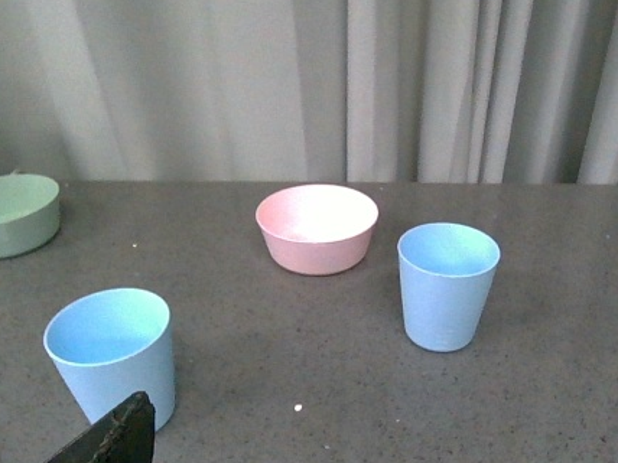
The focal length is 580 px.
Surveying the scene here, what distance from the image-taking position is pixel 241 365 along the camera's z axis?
448 mm

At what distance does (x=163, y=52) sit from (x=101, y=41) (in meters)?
0.07

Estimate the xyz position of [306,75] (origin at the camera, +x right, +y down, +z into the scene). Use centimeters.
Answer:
(-0.2, -18.1, 68.6)

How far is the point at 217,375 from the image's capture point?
44.0 centimetres

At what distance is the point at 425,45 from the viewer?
0.68 metres

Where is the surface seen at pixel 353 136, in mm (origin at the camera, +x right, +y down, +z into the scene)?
(55, -117, 721)

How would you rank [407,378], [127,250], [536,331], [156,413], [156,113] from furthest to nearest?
[156,113] → [127,250] → [536,331] → [407,378] → [156,413]

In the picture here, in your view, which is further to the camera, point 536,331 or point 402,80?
point 402,80

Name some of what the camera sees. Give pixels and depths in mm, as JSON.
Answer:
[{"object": "pink bowl", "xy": [316, 227], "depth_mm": 626}]

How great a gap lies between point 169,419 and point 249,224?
0.959 ft

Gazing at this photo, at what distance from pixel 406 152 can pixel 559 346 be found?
36.4 centimetres

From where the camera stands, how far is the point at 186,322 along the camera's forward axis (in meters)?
0.50

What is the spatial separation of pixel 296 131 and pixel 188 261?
23.3 centimetres

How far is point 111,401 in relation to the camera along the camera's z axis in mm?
362

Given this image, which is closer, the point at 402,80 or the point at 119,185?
the point at 402,80

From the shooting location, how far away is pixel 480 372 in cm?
43.1

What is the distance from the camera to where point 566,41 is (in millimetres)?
650

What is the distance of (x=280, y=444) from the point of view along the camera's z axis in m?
0.38
